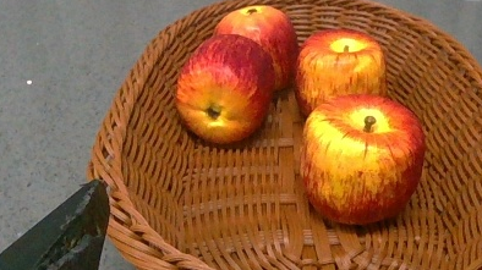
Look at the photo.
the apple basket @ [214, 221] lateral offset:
left 0.036 meters
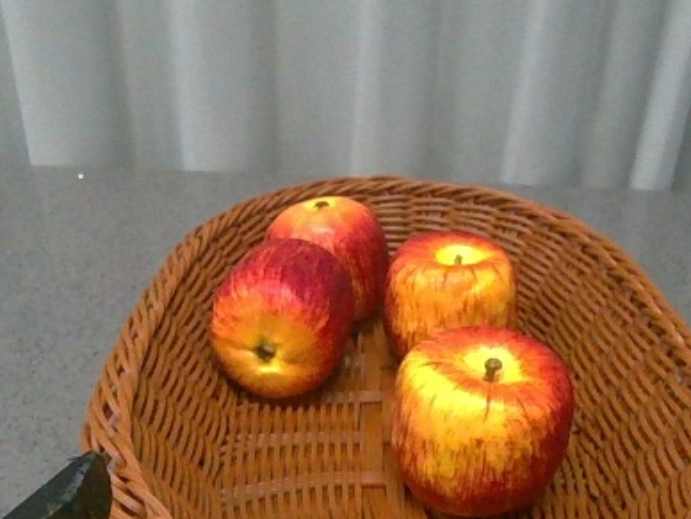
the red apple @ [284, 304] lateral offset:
left 0.030 meters
